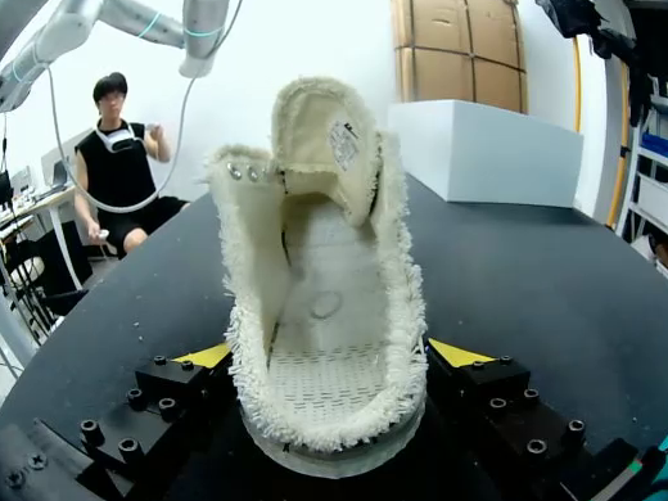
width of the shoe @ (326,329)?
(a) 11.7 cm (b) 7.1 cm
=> (b) 7.1 cm
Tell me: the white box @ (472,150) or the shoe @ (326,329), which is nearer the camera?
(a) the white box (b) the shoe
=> (b) the shoe
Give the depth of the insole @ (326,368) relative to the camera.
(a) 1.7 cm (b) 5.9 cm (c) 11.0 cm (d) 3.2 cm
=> (c) 11.0 cm
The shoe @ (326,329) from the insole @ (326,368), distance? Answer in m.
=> 0.023 m
